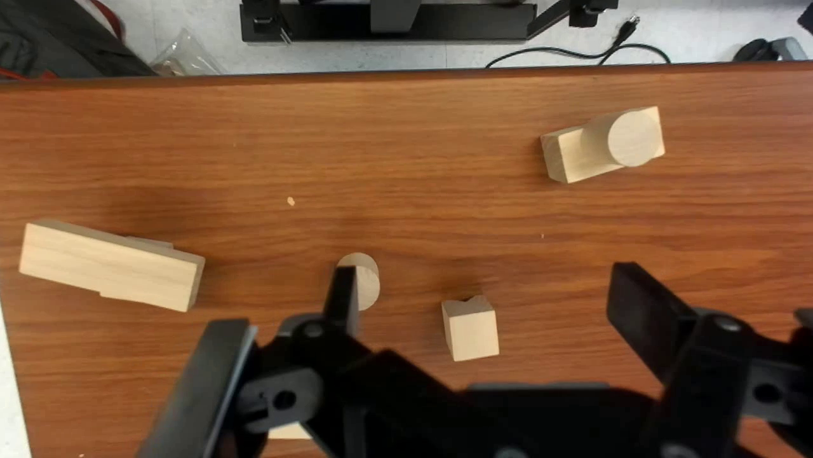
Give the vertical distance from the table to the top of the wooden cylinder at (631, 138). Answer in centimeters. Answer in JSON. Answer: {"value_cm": 6.5}
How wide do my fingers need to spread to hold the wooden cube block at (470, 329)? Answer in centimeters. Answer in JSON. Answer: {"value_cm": 3.3}
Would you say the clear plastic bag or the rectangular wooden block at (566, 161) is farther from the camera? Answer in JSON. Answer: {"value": "clear plastic bag"}
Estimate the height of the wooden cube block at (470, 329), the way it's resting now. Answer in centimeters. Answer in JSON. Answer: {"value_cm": 3.2}
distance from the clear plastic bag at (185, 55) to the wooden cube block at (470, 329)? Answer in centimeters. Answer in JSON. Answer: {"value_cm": 91.9}
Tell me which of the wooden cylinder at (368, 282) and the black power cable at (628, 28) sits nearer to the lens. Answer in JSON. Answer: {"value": "wooden cylinder"}
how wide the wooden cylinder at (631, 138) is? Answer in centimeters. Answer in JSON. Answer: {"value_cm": 2.7}
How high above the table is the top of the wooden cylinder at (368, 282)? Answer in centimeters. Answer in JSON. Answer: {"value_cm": 3.9}
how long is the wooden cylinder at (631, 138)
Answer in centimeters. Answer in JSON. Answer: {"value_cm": 4.1}
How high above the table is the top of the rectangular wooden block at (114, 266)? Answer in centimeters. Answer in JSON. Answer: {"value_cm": 4.4}
